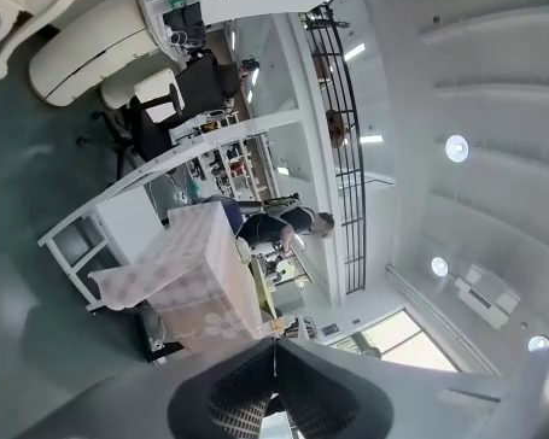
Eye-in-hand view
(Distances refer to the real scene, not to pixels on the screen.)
<question>How far off is pixel x=331, y=296 from pixel x=288, y=350? No need to be exact. Reply in plain English.</question>
<answer>Somewhere around 18 feet.</answer>
<question>Give the 3D distance separating pixel x=268, y=140 and pixel x=218, y=163. No need to be exact. Reply in plain English.</question>
<answer>Roughly 4 feet in a straight line.</answer>
<question>Find out if pixel x=268, y=140 is farther than 28 feet from the camera</question>
<answer>no</answer>
<question>Guess how far pixel x=238, y=218 is from the lens. No need to be exact. Reply in plain English.</question>
<answer>I'd estimate 6 feet.</answer>
